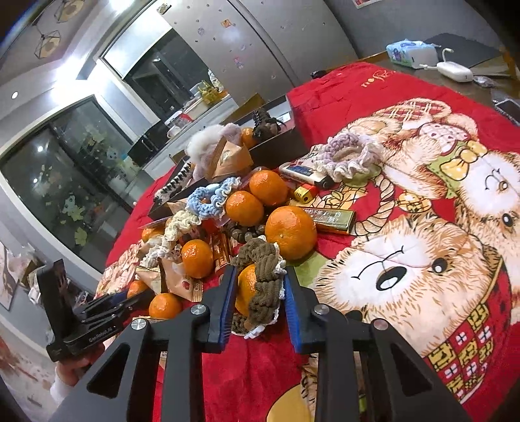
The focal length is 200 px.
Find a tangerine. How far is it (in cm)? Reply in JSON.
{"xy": [289, 226], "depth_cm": 13.6}
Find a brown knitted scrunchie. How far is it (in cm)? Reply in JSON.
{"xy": [259, 252], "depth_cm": 12.2}
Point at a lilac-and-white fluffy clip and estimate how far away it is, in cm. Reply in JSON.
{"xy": [329, 161], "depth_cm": 17.4}
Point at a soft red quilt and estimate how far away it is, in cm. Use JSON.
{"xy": [428, 260], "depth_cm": 8.8}
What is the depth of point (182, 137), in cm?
174.4
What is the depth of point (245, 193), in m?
0.182
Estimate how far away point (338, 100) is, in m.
0.295
